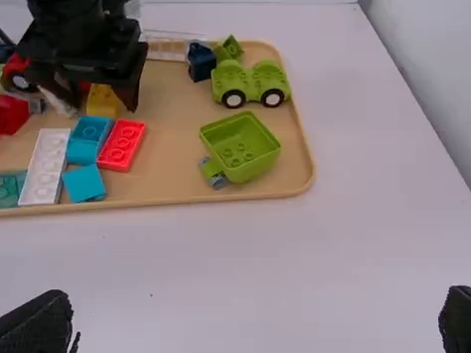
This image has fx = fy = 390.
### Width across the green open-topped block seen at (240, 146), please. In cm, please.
7.5 cm, roughly.

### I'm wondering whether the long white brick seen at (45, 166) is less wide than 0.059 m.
yes

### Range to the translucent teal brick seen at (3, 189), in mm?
That's 367 mm.

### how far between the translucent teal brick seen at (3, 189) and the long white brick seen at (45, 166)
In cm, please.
I'd say 4.2 cm.

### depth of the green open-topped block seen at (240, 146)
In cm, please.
41.3 cm or so.

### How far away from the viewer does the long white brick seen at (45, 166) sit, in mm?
That's 387 mm.

